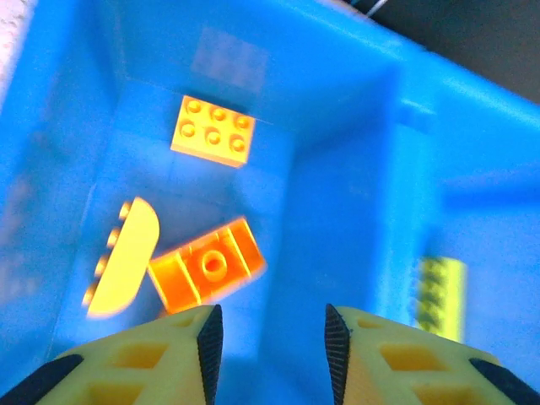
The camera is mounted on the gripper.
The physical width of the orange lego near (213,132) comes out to 4.7 cm.
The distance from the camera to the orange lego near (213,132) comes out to 20.6 cm.
